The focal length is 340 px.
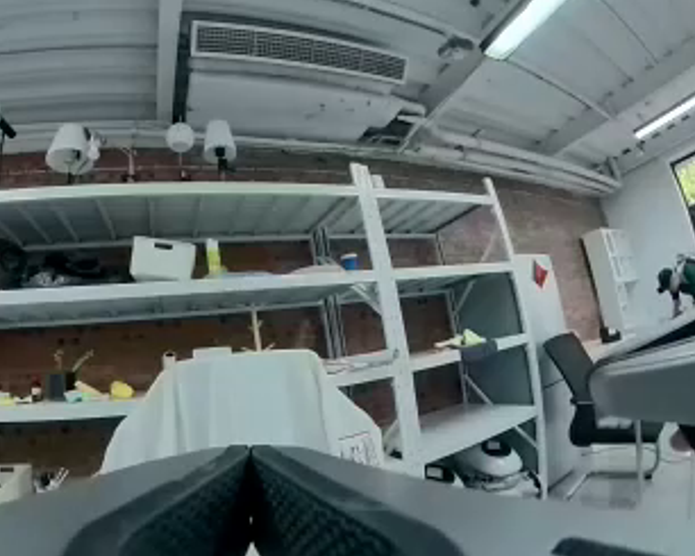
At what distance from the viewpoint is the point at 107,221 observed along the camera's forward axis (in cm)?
129.6

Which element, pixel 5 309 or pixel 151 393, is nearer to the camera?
pixel 151 393

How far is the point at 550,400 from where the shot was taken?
7.212ft

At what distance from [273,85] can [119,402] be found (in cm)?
171.5

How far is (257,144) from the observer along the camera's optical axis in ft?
6.650

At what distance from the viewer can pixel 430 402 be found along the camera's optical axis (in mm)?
2329

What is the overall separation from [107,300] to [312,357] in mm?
913

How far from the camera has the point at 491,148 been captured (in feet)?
9.084

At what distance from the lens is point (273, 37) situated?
1.482 m

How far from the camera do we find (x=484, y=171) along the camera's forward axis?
10.471ft

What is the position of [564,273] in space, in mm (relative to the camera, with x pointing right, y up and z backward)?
(2337, 51, -3613)

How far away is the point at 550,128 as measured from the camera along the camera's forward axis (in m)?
3.349

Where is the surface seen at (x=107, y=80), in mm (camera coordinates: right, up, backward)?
(-1362, 1235, -1550)

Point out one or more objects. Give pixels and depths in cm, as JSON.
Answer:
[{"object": "white garment", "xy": [241, 402], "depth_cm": 50.3}]

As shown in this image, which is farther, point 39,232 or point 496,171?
point 496,171

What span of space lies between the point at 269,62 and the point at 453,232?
191.4 centimetres

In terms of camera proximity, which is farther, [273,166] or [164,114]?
[273,166]

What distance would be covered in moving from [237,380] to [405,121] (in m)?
2.286
